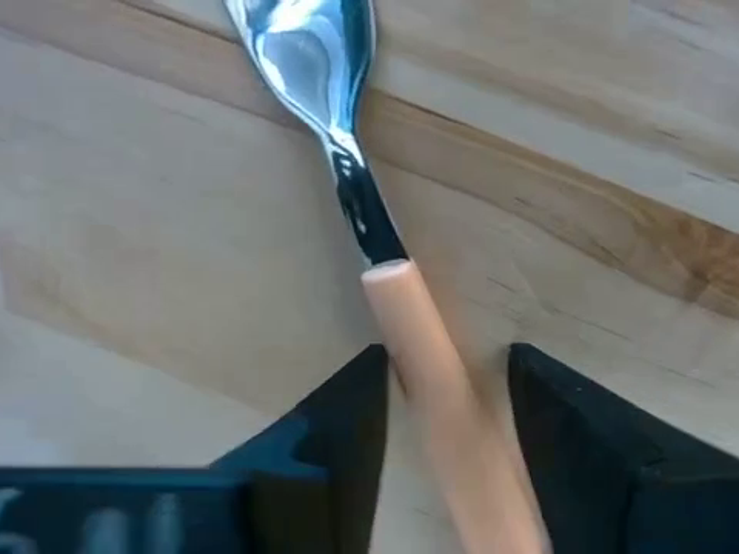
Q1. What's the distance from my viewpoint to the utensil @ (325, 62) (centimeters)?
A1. 8.3 cm

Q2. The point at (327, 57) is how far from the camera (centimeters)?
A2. 8.3 cm

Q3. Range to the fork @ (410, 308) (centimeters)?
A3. 9.7 cm

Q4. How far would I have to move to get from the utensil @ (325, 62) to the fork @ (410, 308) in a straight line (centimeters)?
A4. 4.6 cm

